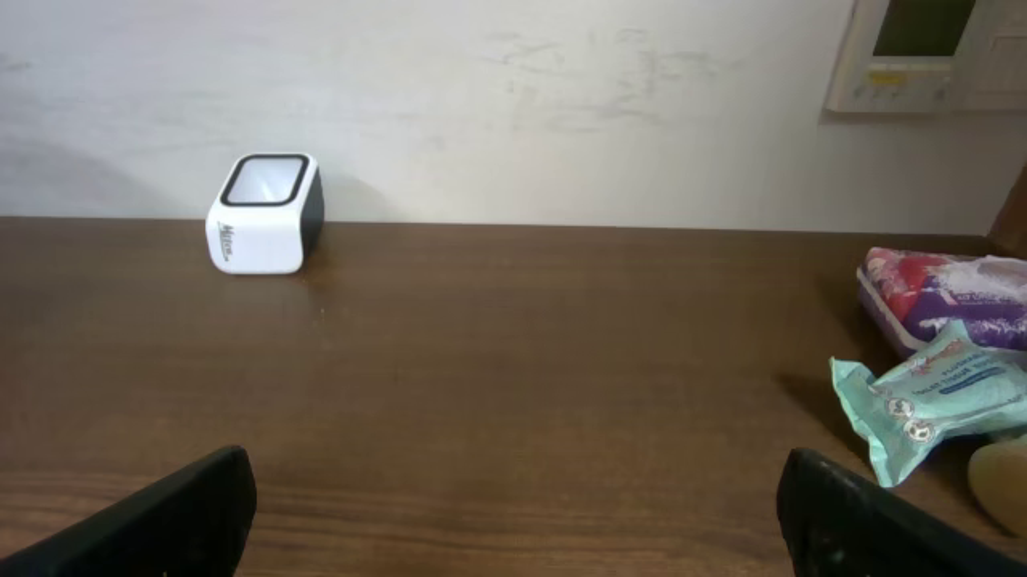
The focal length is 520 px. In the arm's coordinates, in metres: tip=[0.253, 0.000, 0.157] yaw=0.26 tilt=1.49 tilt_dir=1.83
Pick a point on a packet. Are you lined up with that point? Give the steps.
Packet: at (950, 393)
Where the gripper would land if lowered vertically: below the image
Offset right in the image ≈ 0.259 m
Offset up in the image ≈ 0.171 m
Image right, in the arm's axes = (cos(yaw), sin(yaw)) = (cos(0.26), sin(0.26)) = (0.966, 0.257)
Image up, in the arm's axes = (-sin(yaw), cos(yaw)) = (-0.257, 0.966)
Move = offset right × image right + offset up × image up = 0.259 × (0.966, 0.257) + 0.171 × (-0.257, 0.966) = (0.206, 0.232) m
Goal = tip + move = (0.253, 0.000) + (0.206, 0.232) = (0.459, 0.232) m
Distance to move = √(0.206² + 0.232²) = 0.310 m
Lined up (within 0.02 m)? 0.310 ≥ 0.02, so no
